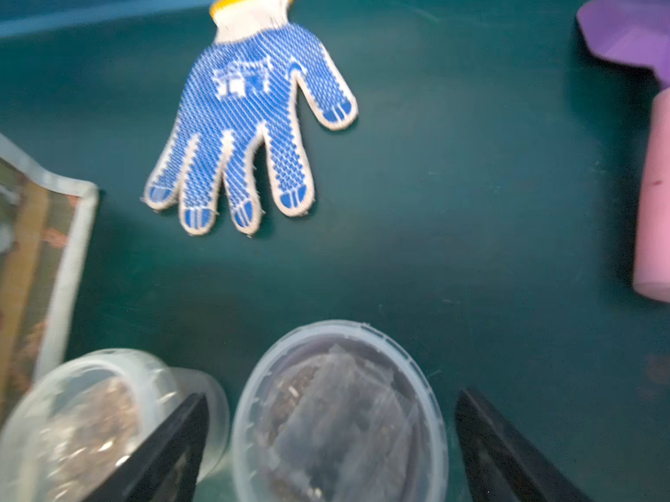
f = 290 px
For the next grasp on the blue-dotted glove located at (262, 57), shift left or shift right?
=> Left.
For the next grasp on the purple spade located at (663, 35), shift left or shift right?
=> Right.
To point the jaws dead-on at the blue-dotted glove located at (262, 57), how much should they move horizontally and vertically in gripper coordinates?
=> 5.4 centimetres to the left, then 11.4 centimetres up.
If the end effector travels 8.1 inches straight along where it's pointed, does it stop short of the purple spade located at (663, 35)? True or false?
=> False.
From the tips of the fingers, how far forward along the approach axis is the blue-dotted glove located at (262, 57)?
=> 22.5 centimetres.
